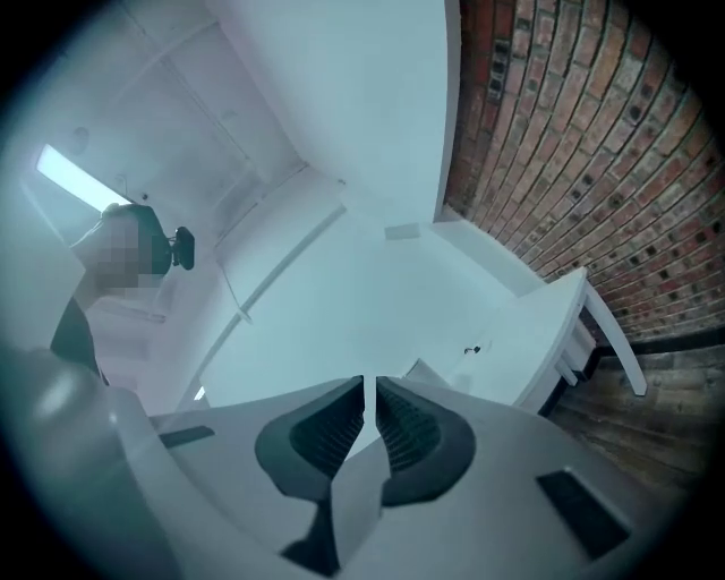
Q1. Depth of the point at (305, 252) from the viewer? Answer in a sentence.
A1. Its depth is about 1.205 m.

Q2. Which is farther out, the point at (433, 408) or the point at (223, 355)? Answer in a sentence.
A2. It would be the point at (223, 355).

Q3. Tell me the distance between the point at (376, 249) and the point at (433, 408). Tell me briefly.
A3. About 1.070 m, straight-line.

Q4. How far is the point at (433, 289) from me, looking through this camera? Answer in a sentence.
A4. It's roughly 0.935 m from the lens.

